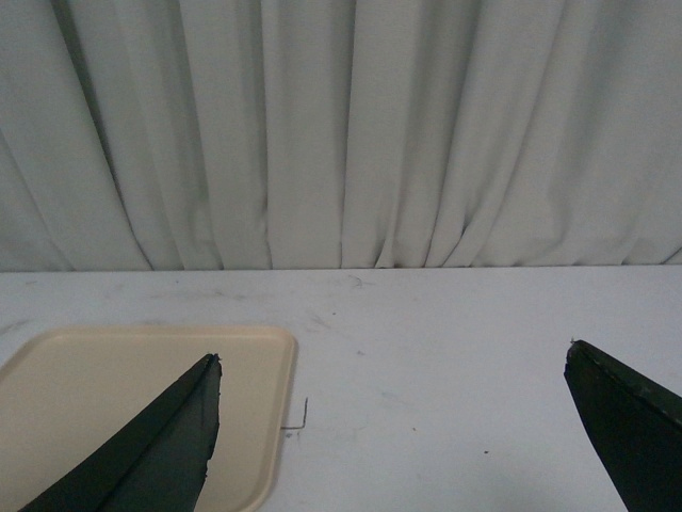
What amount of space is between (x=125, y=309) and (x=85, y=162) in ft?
0.62

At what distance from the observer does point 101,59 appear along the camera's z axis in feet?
1.50

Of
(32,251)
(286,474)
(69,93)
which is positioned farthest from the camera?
(32,251)

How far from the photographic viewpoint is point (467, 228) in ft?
1.88

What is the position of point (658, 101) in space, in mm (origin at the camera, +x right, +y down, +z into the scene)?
(357, -180, 474)

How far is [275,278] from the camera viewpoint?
0.61 meters

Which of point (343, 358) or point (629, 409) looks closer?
point (629, 409)

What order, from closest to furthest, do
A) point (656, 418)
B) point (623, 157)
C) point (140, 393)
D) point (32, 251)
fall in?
point (656, 418)
point (140, 393)
point (623, 157)
point (32, 251)

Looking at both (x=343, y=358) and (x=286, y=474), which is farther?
(x=343, y=358)

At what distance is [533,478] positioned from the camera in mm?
349

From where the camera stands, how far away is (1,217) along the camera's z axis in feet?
1.86

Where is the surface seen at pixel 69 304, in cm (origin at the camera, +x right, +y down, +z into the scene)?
(-36.3, 5.8, 56.2)

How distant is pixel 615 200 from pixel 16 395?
73.2 cm

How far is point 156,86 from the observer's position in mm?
453

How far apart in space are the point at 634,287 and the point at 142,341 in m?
0.65

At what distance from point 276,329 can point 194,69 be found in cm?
29.3

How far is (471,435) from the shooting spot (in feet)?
1.26

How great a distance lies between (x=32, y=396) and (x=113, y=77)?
348 mm

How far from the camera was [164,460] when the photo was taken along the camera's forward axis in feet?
0.24

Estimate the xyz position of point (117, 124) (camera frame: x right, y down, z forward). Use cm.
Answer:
(-26.3, -16.1, 49.4)

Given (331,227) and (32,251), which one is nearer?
(331,227)

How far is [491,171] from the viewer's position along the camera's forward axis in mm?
517

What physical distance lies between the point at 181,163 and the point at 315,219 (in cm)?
17.7
